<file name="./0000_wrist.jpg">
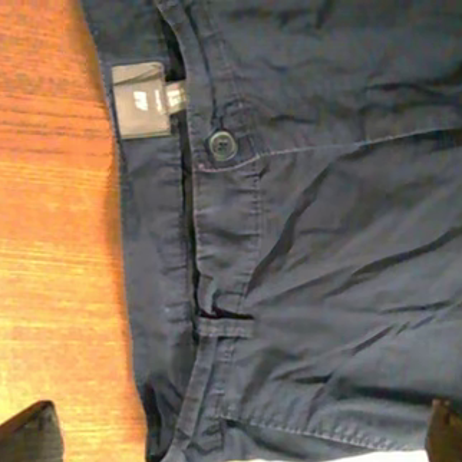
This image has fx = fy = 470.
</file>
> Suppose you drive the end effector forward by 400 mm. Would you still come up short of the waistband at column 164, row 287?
no
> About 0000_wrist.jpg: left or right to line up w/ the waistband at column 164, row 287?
left
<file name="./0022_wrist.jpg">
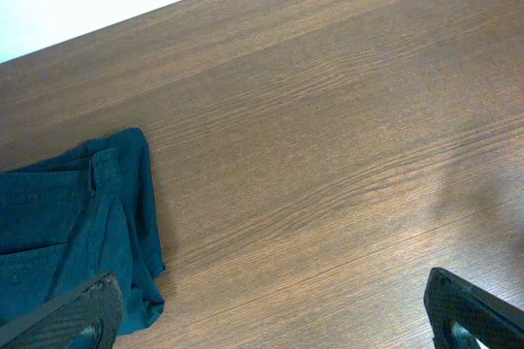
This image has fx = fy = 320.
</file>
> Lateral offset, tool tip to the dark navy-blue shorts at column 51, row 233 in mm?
left: 274 mm
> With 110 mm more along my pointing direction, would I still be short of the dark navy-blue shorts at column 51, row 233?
yes
